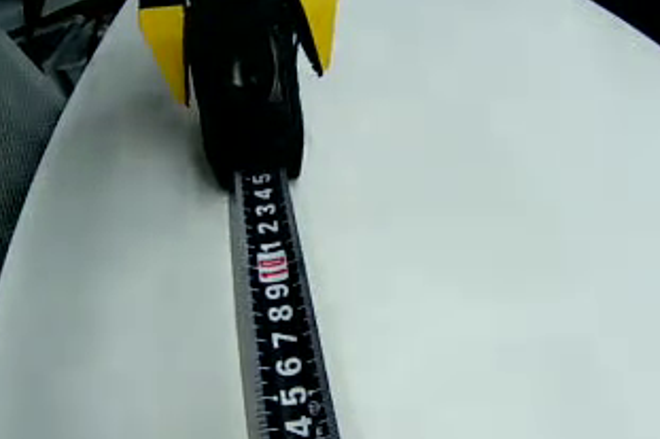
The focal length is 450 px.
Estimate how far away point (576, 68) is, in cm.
27.3
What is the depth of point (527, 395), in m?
0.14
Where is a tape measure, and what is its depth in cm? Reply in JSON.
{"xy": [291, 412], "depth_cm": 13.0}
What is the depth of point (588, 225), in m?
0.18
